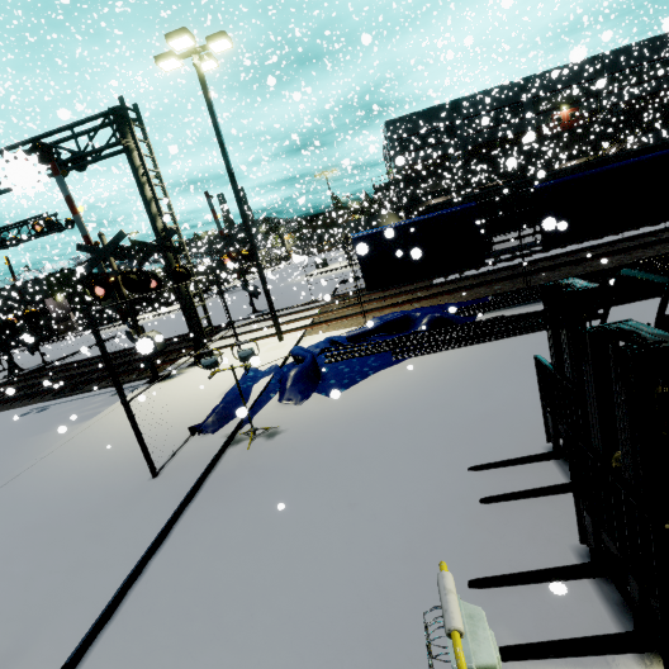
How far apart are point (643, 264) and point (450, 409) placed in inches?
139

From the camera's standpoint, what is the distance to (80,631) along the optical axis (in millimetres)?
4062

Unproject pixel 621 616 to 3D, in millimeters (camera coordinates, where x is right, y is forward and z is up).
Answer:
(2170, 3045, -2134)

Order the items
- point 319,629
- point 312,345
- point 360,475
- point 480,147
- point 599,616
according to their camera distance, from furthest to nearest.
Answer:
point 480,147
point 312,345
point 360,475
point 319,629
point 599,616

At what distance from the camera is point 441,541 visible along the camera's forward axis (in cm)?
416

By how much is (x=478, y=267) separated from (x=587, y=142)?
4254 centimetres

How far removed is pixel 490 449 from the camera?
5.50 m

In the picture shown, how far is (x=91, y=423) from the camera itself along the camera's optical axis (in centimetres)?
1103

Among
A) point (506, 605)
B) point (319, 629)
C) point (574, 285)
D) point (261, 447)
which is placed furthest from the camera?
point (261, 447)

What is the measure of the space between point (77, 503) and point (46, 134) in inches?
493

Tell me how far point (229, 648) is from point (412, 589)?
5.68ft

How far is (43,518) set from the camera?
259 inches

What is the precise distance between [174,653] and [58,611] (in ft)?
5.58

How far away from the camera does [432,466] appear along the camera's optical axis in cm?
545

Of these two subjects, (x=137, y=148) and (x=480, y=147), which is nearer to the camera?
(x=137, y=148)

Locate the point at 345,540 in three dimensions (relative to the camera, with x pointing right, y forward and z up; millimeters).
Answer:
(125, 4553, -2332)

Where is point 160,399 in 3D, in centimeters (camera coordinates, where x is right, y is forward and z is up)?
(-502, 1166, -190)

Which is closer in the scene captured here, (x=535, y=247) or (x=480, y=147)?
(x=535, y=247)

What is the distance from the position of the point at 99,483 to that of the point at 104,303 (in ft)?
183

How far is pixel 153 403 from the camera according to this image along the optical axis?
11.5 m

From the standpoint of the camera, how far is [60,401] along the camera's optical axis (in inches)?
645

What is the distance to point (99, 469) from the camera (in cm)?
793

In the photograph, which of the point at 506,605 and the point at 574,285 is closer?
the point at 506,605
